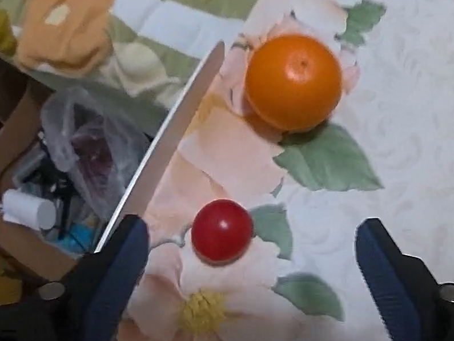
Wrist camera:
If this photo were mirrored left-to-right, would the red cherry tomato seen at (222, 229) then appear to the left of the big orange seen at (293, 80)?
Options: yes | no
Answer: no
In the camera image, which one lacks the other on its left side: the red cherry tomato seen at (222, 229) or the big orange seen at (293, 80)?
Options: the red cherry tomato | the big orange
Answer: the red cherry tomato
